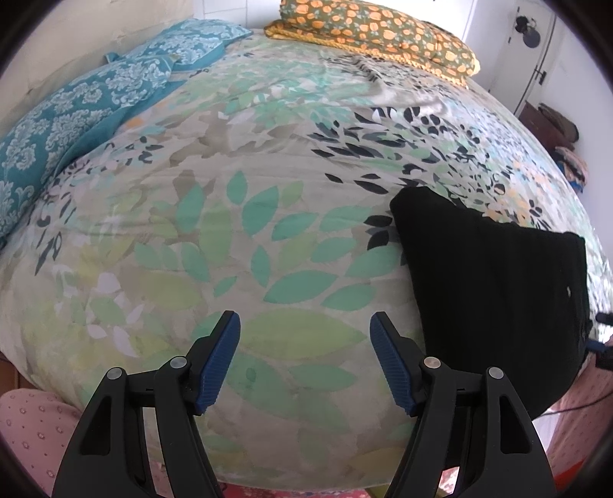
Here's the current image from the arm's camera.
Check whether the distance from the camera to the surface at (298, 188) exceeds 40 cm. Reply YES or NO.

NO

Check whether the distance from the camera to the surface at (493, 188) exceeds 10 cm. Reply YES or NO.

YES

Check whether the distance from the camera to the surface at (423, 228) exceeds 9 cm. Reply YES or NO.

YES

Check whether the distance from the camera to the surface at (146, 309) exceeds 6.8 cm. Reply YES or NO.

YES

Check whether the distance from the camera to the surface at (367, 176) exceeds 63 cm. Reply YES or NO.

NO

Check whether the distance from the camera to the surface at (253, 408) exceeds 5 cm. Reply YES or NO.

YES

